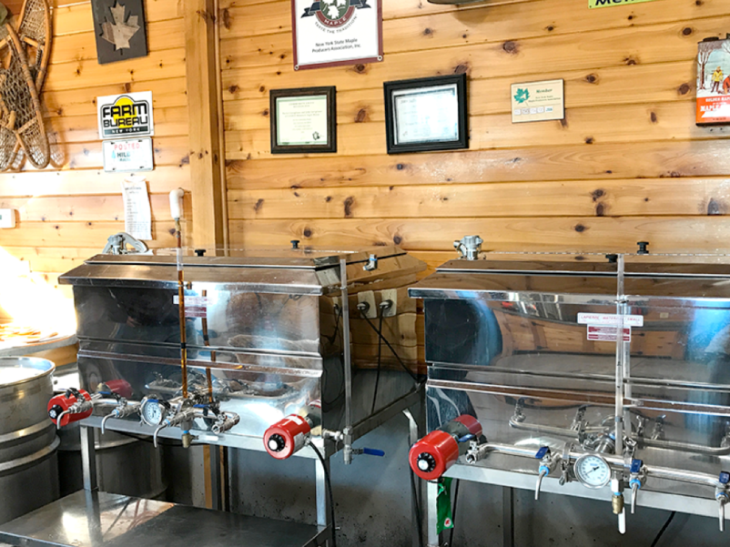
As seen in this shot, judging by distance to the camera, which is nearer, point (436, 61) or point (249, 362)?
point (249, 362)

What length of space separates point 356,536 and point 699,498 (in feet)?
5.33

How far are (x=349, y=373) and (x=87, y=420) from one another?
905mm

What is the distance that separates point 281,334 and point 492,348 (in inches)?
22.7

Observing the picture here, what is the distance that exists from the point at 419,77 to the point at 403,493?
1.52 metres

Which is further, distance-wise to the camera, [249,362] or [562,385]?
[249,362]

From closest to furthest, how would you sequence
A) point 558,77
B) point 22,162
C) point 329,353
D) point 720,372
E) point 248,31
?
point 720,372
point 329,353
point 558,77
point 248,31
point 22,162

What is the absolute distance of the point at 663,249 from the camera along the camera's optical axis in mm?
2176

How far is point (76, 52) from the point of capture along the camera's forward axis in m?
3.20

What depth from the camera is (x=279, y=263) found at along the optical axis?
198cm

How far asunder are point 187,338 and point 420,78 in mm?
1169

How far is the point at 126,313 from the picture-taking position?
7.18ft

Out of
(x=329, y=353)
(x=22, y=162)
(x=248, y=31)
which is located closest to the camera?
(x=329, y=353)

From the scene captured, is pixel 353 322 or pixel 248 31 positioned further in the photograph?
pixel 248 31

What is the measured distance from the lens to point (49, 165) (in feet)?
10.9

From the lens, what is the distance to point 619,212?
2.25 m

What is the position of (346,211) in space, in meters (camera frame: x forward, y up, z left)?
(2.68, 0.23, 0.07)

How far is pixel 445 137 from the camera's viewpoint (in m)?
2.46

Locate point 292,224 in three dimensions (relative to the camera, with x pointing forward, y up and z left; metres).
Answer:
(2.79, 0.19, 0.28)

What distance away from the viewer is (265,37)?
277 cm

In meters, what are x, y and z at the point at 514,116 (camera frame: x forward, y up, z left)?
(2.36, 0.51, -0.49)

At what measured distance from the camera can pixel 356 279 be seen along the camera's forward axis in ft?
6.73

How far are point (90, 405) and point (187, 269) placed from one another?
0.51 m
